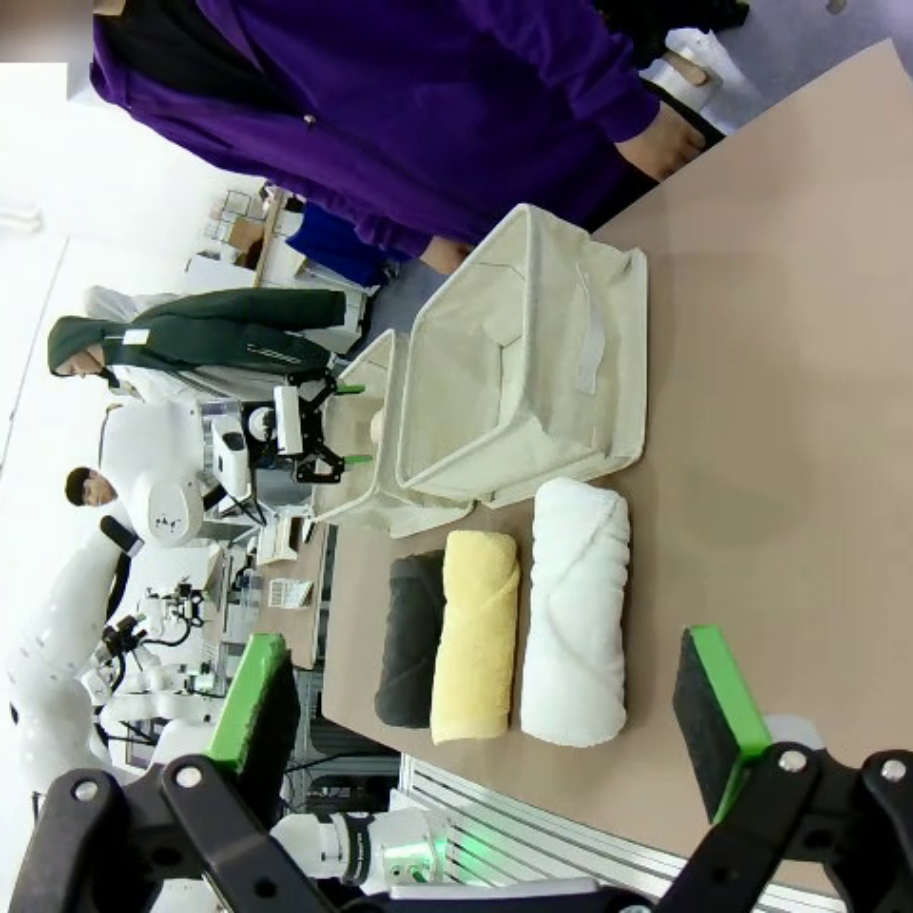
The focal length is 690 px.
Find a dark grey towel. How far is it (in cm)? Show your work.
Location: (417, 594)
Edge pixels: (401, 725), (421, 555)
Span in pixels = √((421 − 401)² + (725 − 555)²) = 171 px
Real span ≈ 20.9 cm
Depth = focal length × real span ÷ span in pixels = 690 × 20.9 ÷ 171 = 84.3 cm
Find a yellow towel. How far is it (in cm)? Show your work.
Location: (472, 679)
Edge pixels: (468, 737), (486, 533)
Span in pixels = √((486 − 468)² + (737 − 533)²) = 205 px
Real span ≈ 20.9 cm
Depth = focal length × real span ÷ span in pixels = 690 × 20.9 ÷ 205 = 70.3 cm
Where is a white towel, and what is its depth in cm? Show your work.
Location: (582, 531)
Edge pixels: (571, 746), (578, 482)
Span in pixels = √((578 − 571)² + (746 − 482)²) = 264 px
Real span ≈ 21.2 cm
Depth = focal length × real span ÷ span in pixels = 690 × 21.2 ÷ 264 = 55.4 cm
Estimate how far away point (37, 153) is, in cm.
388.3
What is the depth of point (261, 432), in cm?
76.9
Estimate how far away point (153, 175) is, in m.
4.26
